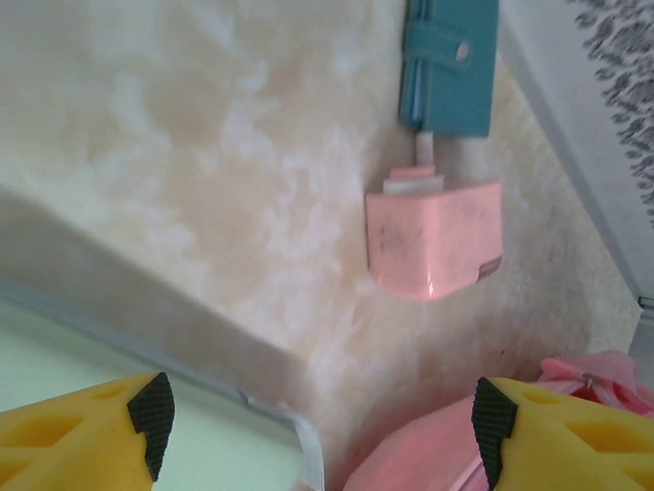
In the gripper's frame, what is the left/right and up/down move toward the mint green case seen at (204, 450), in cm? Number only. Positive means right and down.
Answer:
-5.1, 8.0
What is the forward (approach-axis) distance from the jaw tips to the mint green case, in cm? Number only.
Answer:
4.6
How far forward until the jaws are level with the small pink box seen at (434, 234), in cm? Number only.
Answer:
13.2
Is the small pink box within 3 cm of the gripper's line of approach?
Answer:
no
